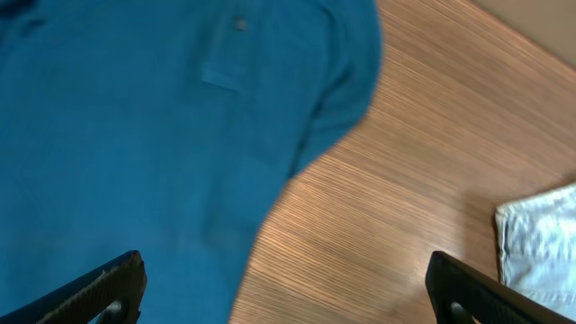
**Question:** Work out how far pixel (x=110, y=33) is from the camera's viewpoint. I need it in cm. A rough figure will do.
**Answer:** Seen from the camera, pixel (x=110, y=33) lies at a depth of 23 centimeters.

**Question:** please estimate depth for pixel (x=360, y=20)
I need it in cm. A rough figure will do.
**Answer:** The estimated depth of pixel (x=360, y=20) from the camera is 29 centimeters.

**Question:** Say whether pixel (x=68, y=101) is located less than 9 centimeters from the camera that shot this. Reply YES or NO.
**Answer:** NO

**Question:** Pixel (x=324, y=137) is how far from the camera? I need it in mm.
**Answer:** Pixel (x=324, y=137) lies at roughly 284 millimeters from the camera.

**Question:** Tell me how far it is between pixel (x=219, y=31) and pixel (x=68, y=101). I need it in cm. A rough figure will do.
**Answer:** The vector from pixel (x=219, y=31) to pixel (x=68, y=101) has a length of 13 centimeters.

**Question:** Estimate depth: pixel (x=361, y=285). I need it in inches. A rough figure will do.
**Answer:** The distance from the camera to pixel (x=361, y=285) is 12 inches.

